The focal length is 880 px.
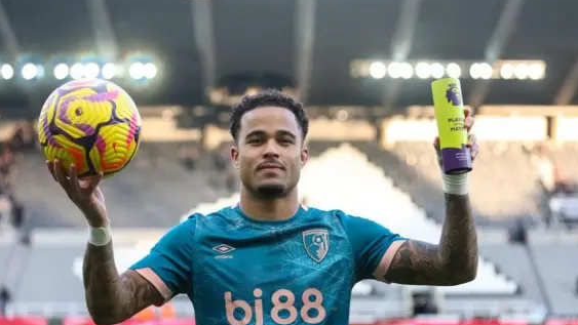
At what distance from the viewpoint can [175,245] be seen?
3663mm

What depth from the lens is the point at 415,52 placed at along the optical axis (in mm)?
30370

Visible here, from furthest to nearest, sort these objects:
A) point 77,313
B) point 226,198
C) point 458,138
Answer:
point 226,198
point 77,313
point 458,138

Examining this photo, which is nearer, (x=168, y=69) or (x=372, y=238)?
(x=372, y=238)

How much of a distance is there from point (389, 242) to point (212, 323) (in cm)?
83

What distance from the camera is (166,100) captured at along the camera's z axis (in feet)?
107

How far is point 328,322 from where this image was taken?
11.6 feet

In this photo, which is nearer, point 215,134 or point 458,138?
point 458,138

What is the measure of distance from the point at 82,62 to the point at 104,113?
27.6 meters

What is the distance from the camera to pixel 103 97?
371 centimetres

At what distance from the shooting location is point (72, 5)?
92.2 ft

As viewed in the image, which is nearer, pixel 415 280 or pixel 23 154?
pixel 415 280

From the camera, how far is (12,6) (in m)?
28.4

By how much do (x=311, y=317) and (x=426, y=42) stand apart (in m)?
27.3

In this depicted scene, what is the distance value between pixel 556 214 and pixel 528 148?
13.0 feet

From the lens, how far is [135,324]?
18765 millimetres

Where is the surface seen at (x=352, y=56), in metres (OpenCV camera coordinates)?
(2.18, -3.63, 30.34)

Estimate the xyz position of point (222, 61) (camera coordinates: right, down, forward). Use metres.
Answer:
(-2.28, -3.48, 30.27)

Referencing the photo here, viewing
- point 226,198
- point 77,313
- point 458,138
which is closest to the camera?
point 458,138

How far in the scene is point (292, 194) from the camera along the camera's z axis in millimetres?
3732

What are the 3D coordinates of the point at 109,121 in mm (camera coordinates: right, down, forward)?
(-747, -171, 3685)

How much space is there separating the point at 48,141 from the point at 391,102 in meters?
29.9

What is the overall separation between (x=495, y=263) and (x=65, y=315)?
12488 mm
